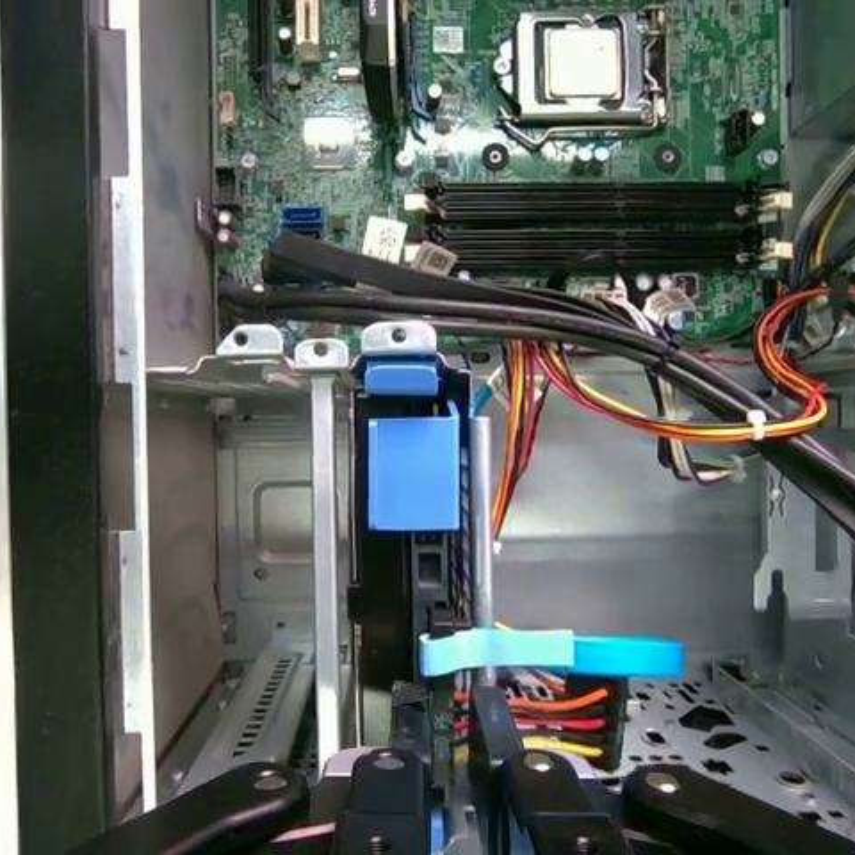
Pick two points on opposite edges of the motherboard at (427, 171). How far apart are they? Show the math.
Actual size ≈ 24.3 cm
Opposite edges: (216, 171), (781, 171)
Size in the image = 781 - 216 = 565 px
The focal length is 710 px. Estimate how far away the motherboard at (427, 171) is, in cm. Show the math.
Distance from the camera = focal length × actual size / size in the image = 710 × 24.3 / 565 = 30.5 cm
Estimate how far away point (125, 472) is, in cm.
15.3
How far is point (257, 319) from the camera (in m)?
0.278
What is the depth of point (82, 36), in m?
0.144
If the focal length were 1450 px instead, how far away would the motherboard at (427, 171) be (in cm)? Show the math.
Distance from the camera = focal length × actual size / size in the image = 1450 × 24.3 / 565 = 62.4 cm
